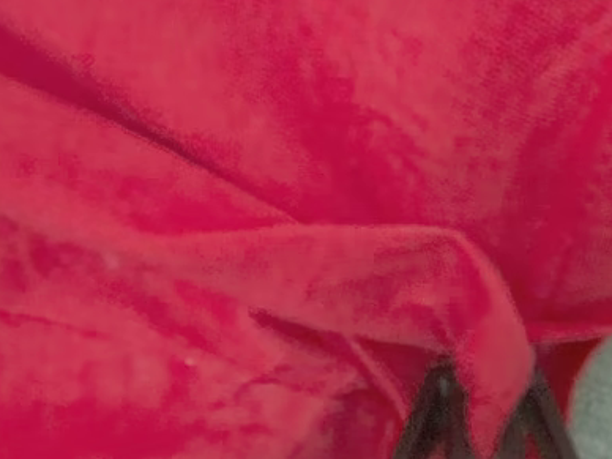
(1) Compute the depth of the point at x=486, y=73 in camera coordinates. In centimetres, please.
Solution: 9.7
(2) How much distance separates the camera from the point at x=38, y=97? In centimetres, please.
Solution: 10.4
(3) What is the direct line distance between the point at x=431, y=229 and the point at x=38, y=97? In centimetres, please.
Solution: 5.0
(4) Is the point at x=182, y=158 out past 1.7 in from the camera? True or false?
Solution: True.
